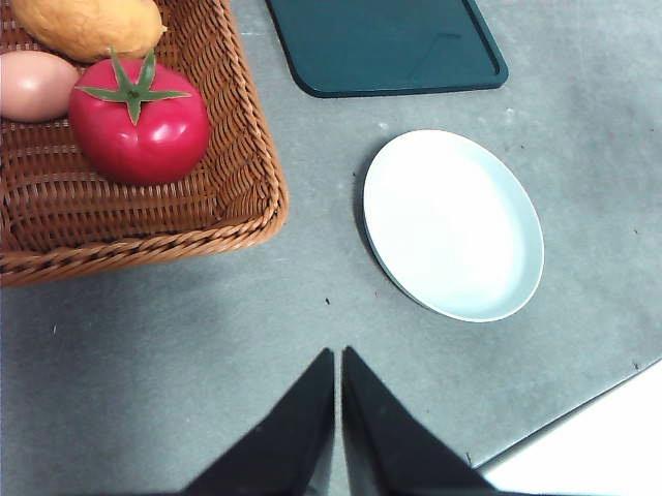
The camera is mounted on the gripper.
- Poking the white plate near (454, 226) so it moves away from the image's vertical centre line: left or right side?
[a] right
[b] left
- [b] left
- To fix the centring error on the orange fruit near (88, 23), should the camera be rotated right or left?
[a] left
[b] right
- [a] left
